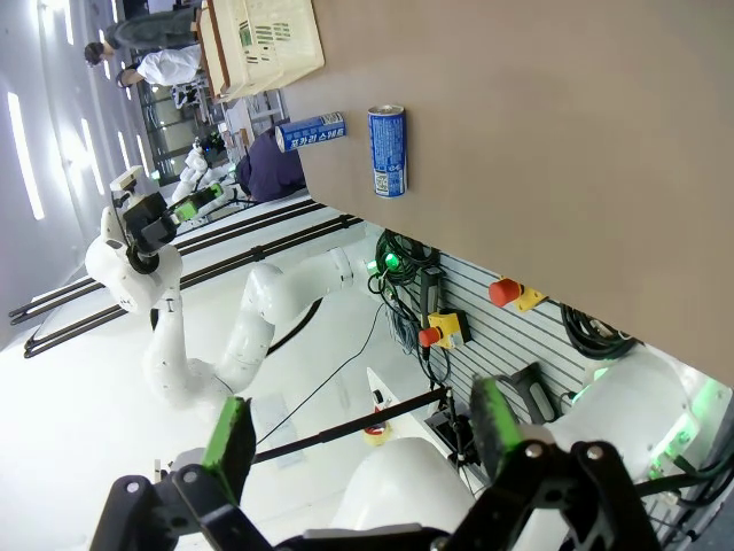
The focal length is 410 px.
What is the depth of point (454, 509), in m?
0.341
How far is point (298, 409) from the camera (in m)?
1.790
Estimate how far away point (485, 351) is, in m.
0.854
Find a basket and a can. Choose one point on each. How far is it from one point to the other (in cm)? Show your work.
Basket: pixel (268, 45), depth ≈ 69.4 cm
Can: pixel (388, 138), depth ≈ 56.5 cm
Difference across the image ≈ 33.5 cm
Depth difference = 69.4 - 56.5 = 12.9 cm
Distance = √(difference across the image² + depth difference²) = √(33.5² + 12.9²) = 35.9 cm
